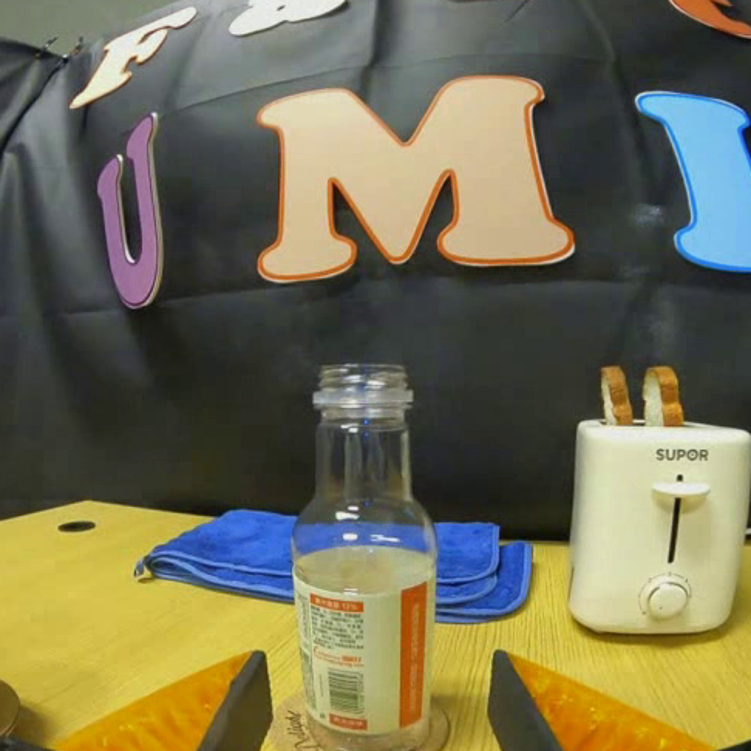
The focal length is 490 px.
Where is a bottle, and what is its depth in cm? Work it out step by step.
Location: (365, 535)
Opposite edges: (294, 561), (436, 561)
Apparent size = 436 - 294 = 142 px
Real size ≈ 5.5 cm
Depth = focal length × real size / apparent size = 490 × 5.5 / 142 = 19.0 cm
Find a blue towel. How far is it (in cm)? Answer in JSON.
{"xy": [227, 555], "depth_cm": 44.9}
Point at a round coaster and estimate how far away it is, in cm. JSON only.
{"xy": [289, 736], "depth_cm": 20.6}
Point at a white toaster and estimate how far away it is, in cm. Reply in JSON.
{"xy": [660, 473], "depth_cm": 27.9}
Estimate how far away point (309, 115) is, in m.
0.513
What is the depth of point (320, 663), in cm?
18.4
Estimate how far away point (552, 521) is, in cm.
54.5
